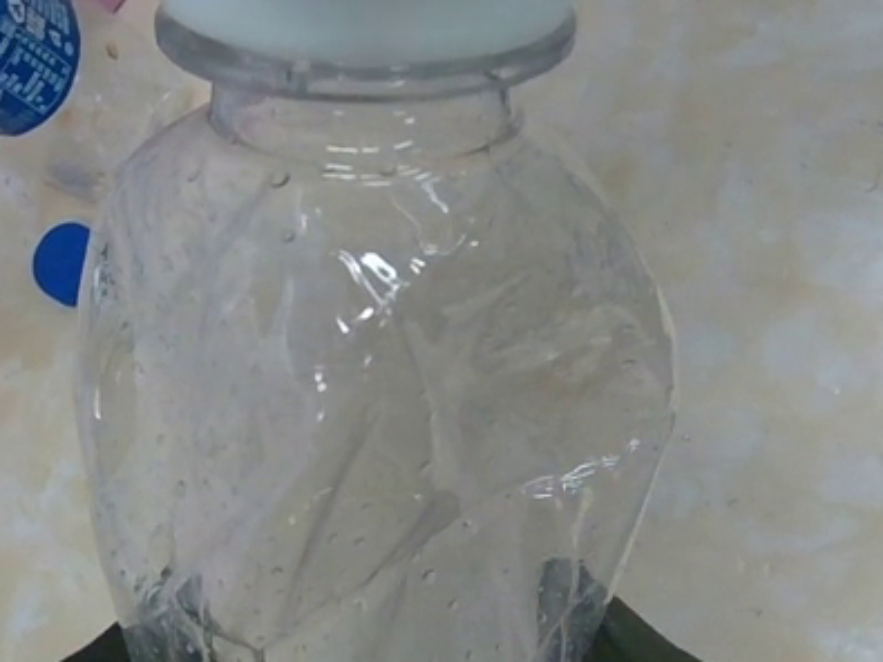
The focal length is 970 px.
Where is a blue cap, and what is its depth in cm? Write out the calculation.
Position in the image: (65, 242)
Opposite edges: (51, 299), (66, 222)
Apparent size = sqrt((66 - 51)^2 + (299 - 222)^2) = 78 px
True size: about 2.9 cm
Distance = focal length * true size / apparent size = 970 * 2.9 / 78 = 36.1 cm
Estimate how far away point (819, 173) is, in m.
0.278
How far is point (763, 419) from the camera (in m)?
0.274
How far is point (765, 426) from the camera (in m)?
0.273
